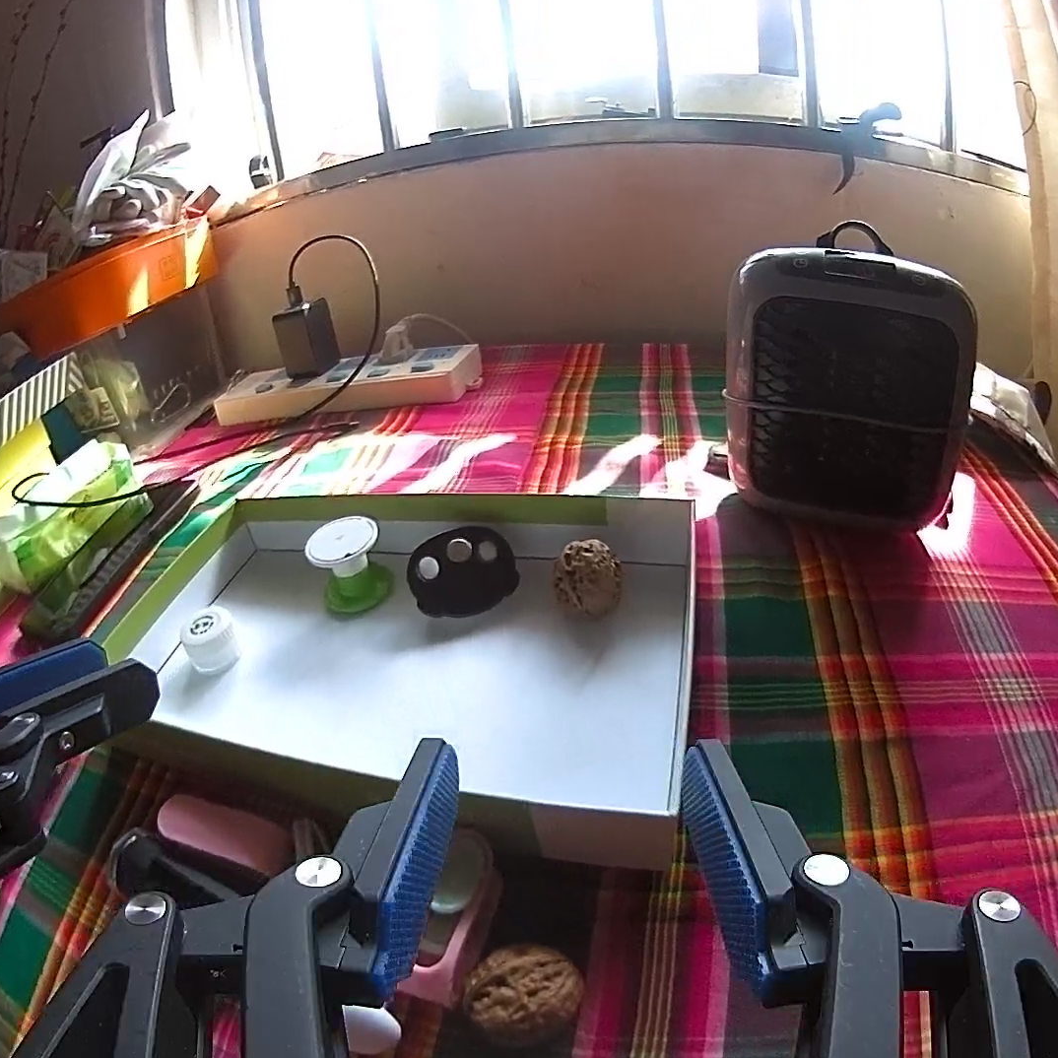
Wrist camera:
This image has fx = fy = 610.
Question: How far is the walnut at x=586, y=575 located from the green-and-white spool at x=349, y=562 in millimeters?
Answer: About 105 mm.

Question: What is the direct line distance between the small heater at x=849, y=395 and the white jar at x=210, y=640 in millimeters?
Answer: About 296 mm.

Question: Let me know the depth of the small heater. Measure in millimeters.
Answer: About 231 mm.

